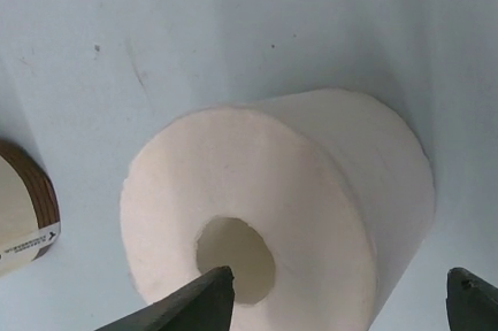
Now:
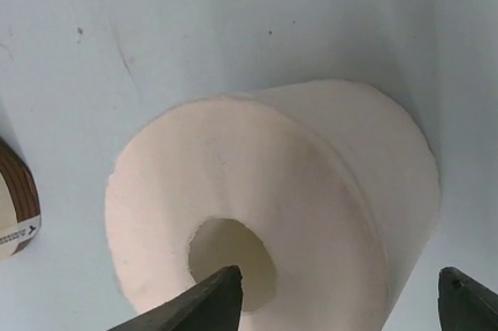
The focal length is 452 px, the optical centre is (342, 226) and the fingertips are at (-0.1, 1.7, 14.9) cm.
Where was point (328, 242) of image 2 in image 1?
[323, 238]
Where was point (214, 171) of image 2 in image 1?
[219, 174]
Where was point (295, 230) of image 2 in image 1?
[292, 227]
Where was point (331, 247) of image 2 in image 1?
[326, 244]
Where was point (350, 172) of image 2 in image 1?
[343, 174]
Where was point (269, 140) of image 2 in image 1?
[269, 145]
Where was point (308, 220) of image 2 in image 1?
[305, 218]
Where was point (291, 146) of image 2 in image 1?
[289, 151]
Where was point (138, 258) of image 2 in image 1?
[151, 256]
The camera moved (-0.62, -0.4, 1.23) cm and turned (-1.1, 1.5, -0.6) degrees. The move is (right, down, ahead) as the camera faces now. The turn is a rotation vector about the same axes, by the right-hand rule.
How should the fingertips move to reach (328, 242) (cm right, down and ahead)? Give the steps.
In image 1: (323, 238)
Lens distortion: small
Corrected for the turn = (323, 238) rotated by (1.1, -1.5, 0.6) degrees = (311, 229)
Shift in x = 311 − 328 = -17 px
Pixels from centre = 311 − 342 = -31 px
Depth = (focal length × move right − pixels from centre × move ahead) ÷ shift = (452 × (-0.62) − (-31) × 1.23) ÷ (-17) = (-280.24 − (-38.13)) ÷ (-17) = -242.11 ÷ (-17) = 14.2 cm
Right of the camera = (x − centre x) × depth ÷ focal length = (328 − 342) × 14.2 ÷ 452 = -0.4 cm
Down from the camera = (y − centre y) × depth ÷ focal length = (242 − 226) × 14.2 ÷ 452 = 0.5 cm
From the fingertips = (right, down, depth) − fingertips = (-0.4, 0.5, 14.2) − (-0.1, 1.7, 14.9) = (-0.3, -1.2, -0.7) cm
Between the fingers? maybe
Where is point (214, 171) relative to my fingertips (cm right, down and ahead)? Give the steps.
In image 1: (219, 174)
Lens distortion: small
Corrected for the turn = (219, 174) rotated by (1.1, -1.5, 0.6) degrees = (206, 163)
Shift in x = 206 − 214 = -8 px, too small to triangulate
Estimated depth ≈ 14.3 cm
Right of the camera = (x − centre x) × depth ÷ focal length = (214 − 342) × 14.3 ÷ 452 = -4.0 cm
Down from the camera = (y − centre y) × depth ÷ focal length = (171 − 226) × 14.3 ÷ 452 = -1.7 cm
From the fingertips = (right, down, depth) − fingertips = (-4.0, -1.7, 14.3) − (-0.1, 1.7, 14.9) = (-3.9, -3.4, -0.6) cm
Between the fingers? no
